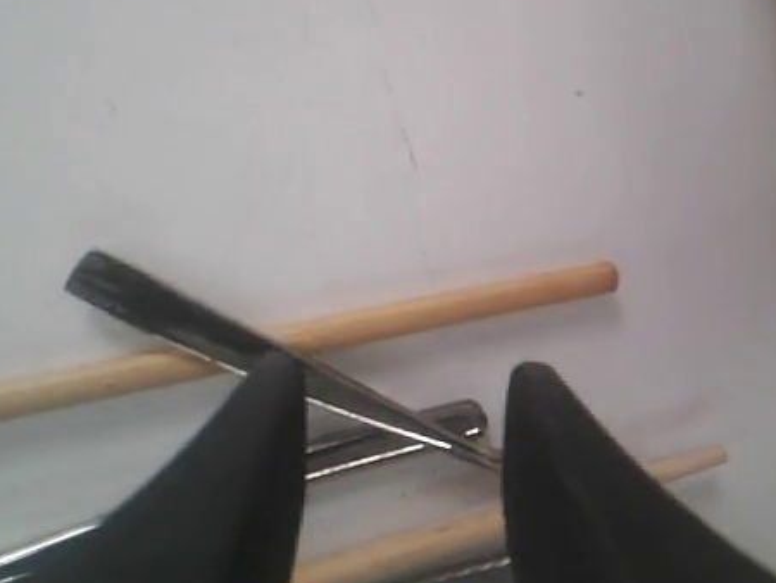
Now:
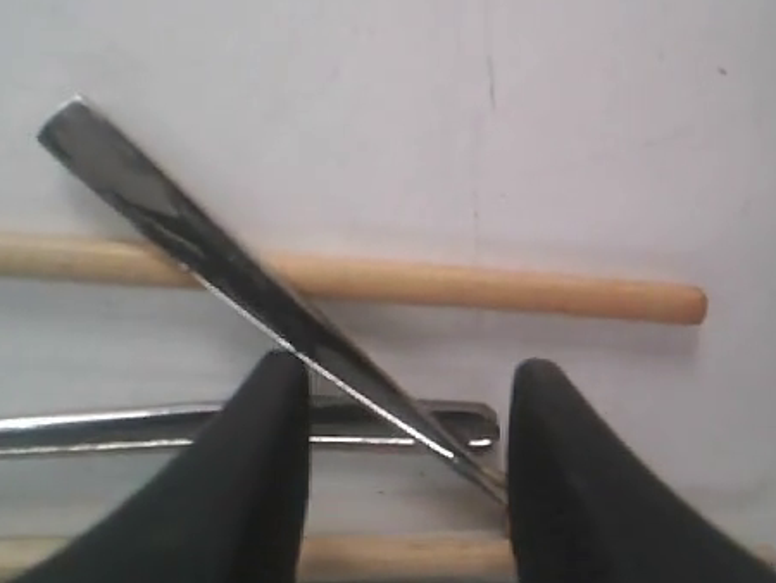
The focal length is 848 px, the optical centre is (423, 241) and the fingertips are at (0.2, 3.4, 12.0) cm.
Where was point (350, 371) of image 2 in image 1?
[358, 404]
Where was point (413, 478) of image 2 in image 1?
[427, 476]
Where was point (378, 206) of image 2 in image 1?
[347, 265]
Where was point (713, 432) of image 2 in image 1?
[647, 371]
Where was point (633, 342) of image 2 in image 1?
[570, 318]
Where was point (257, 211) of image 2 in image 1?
[253, 297]
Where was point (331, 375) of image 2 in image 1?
[344, 410]
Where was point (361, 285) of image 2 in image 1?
[350, 332]
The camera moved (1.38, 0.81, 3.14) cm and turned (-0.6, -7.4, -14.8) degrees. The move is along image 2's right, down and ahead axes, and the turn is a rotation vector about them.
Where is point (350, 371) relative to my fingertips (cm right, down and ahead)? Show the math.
Match in image 1: (358, 404)
Lens distortion: small
Corrected for the turn = (358, 404) rotated by (0.6, 7.4, 14.8) degrees = (428, 386)
Shift in x = 428 − 350 = 78 px
Pixels from centre = 428 − 423 = 5 px
Depth = (focal length × move right − pixels from centre × move ahead) ÷ shift = (848 × 1.38 − 5 × 3.14) ÷ 78 = (1170.24 − 15.7) ÷ 78 = 1154.54 ÷ 78 = 14.8 cm
Right of the camera = (x − centre x) × depth ÷ focal length = (350 − 423) × 14.8 ÷ 848 = -1.3 cm
Down from the camera = (y − centre y) × depth ÷ focal length = (371 − 241) × 14.8 ÷ 848 = 2.3 cm
Offset = (right, down, depth) − fingertips = (-1.3, 2.3, 14.8) − (0.2, 3.4, 12.0) = (-1.5, -1.1, 2.8) cm
Between the fingers? no
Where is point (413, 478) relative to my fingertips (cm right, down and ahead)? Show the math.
Match in image 1: (427, 476)
Lens distortion: small
Corrected for the turn = (427, 476) rotated by (0.6, 7.4, 14.8) degrees = (476, 475)
Shift in x = 476 − 413 = 63 px
Pixels from centre = 476 − 423 = 53 px
Depth = (focal length × move right − pixels from centre × move ahead) ÷ shift = (848 × 1.38 − 53 × 3.14) ÷ 63 = (1170.24 − 166.42) ÷ 63 = 1003.82 ÷ 63 = 15.9 cm
Right of the camera = (x − centre x) × depth ÷ focal length = (413 − 423) × 15.9 ÷ 848 = -0.2 cm
Down from the camera = (y − centre y) × depth ÷ focal length = (478 − 241) × 15.9 ÷ 848 = 4.4 cm
Offset = (right, down, depth) − fingertips = (-0.2, 4.4, 15.9) − (0.2, 3.4, 12.0) = (-0.4, 1.0, 3.9) cm
Between the fingers? no
